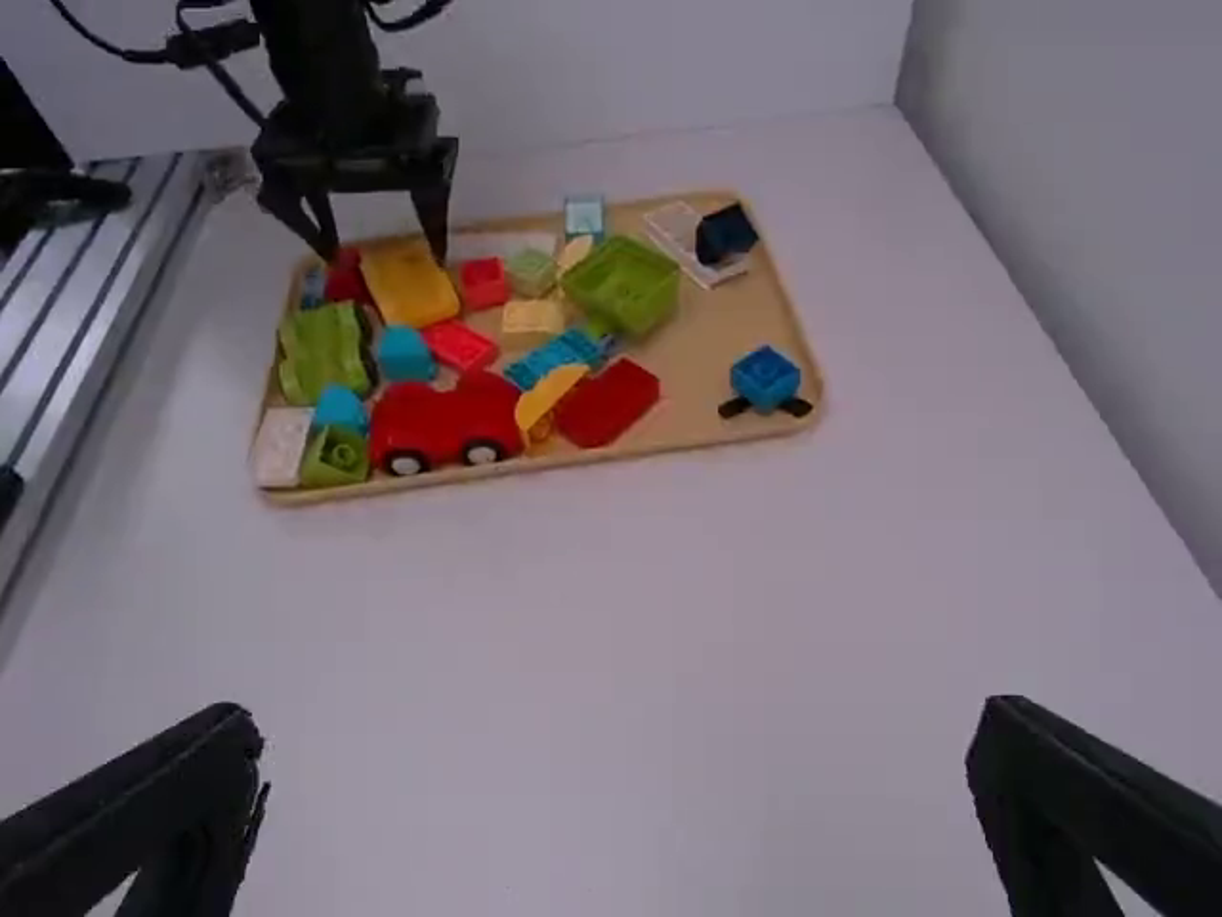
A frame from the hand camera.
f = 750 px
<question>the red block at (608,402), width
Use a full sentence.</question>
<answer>For the red block at (608,402), the width is 4.1 cm.</answer>
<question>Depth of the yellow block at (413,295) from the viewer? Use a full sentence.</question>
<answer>The yellow block at (413,295) lies at roughly 55.4 cm from the camera.</answer>
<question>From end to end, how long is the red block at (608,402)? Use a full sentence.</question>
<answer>Taking its longest dimension, the red block at (608,402) measures about 6.6 cm.</answer>
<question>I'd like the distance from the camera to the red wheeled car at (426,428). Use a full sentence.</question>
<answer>In this image, the depth of the red wheeled car at (426,428) is roughly 46.3 cm.</answer>
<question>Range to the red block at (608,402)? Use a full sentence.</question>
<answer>The camera is separated from the red block at (608,402) by 47.6 cm.</answer>
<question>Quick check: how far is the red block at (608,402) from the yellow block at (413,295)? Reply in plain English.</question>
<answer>Straight-line distance, the red block at (608,402) to the yellow block at (413,295): 18.6 cm.</answer>
